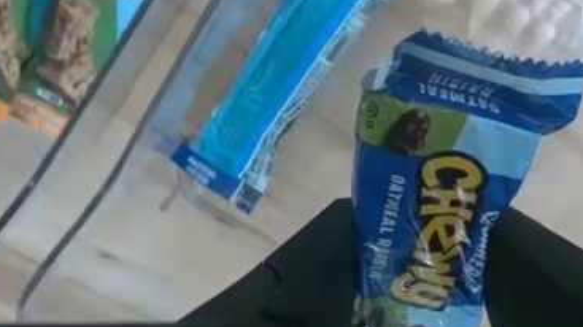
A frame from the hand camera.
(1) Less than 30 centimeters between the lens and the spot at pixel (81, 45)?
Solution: Yes
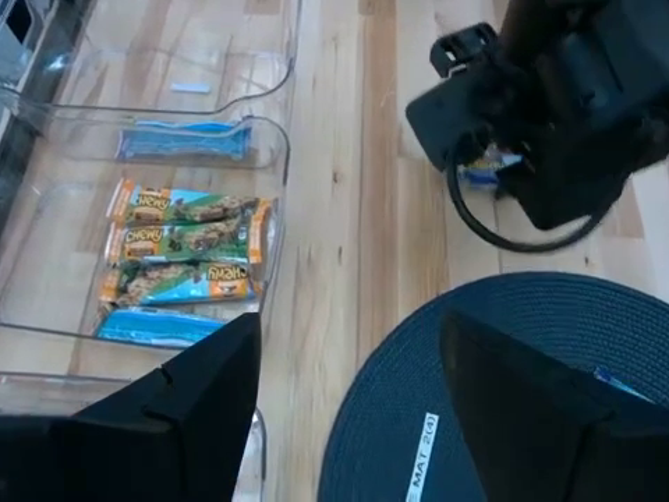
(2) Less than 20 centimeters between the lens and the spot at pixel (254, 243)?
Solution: No
